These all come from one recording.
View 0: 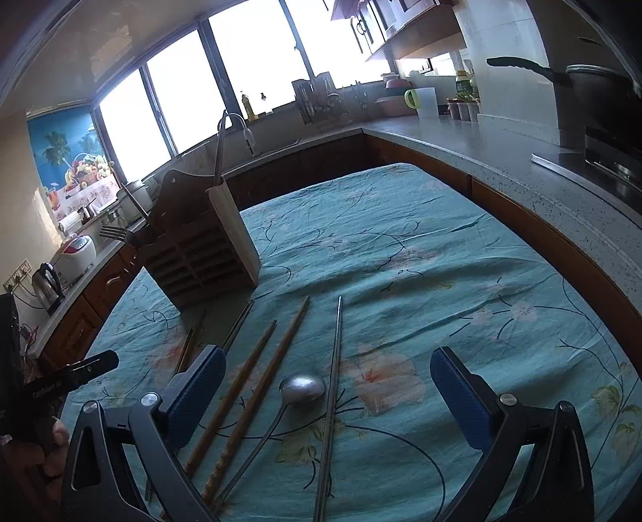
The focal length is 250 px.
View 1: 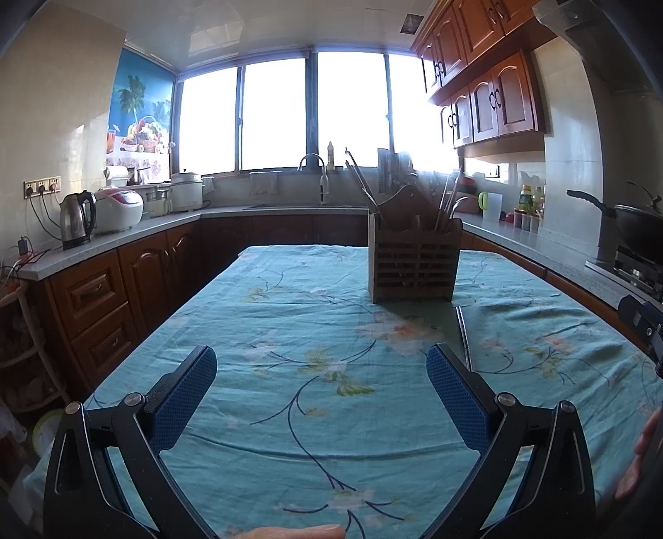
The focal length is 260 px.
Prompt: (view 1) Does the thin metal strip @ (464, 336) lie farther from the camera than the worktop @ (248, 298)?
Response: No

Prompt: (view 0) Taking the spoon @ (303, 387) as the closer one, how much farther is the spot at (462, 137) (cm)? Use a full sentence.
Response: From the camera, the spot at (462, 137) is more distant than the spoon @ (303, 387) by 28.7 cm.

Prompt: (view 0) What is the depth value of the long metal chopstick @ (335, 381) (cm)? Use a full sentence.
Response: From the lens, the long metal chopstick @ (335, 381) is about 17.6 cm away.

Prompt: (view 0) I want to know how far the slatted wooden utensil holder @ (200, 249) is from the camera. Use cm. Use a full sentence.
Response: The depth of the slatted wooden utensil holder @ (200, 249) is 27.2 cm.

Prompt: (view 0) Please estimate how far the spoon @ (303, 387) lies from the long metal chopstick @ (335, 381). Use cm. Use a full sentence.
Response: The real-world distance between the spoon @ (303, 387) and the long metal chopstick @ (335, 381) is approximately 2.5 cm.

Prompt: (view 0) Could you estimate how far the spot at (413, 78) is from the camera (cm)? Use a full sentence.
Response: Relative to the camera, the spot at (413, 78) sits at a depth of 123.7 cm.

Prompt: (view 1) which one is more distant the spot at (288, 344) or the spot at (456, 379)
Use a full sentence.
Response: Of the pair the spot at (288, 344) and the spot at (456, 379), the one farther out is the spot at (288, 344).

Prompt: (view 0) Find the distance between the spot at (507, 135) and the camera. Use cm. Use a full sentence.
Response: The photo places the spot at (507, 135) at a depth of 42.9 cm.

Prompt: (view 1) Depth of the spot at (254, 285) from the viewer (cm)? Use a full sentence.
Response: The camera sees the spot at (254, 285) at a depth of 46.1 cm.

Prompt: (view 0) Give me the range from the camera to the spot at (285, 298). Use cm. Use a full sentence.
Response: The spot at (285, 298) has a depth from the camera of 27.2 cm.

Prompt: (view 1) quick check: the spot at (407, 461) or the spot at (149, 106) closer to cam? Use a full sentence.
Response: From the camera's viewpoint, the closer of the spot at (407, 461) and the spot at (149, 106) is the spot at (407, 461).

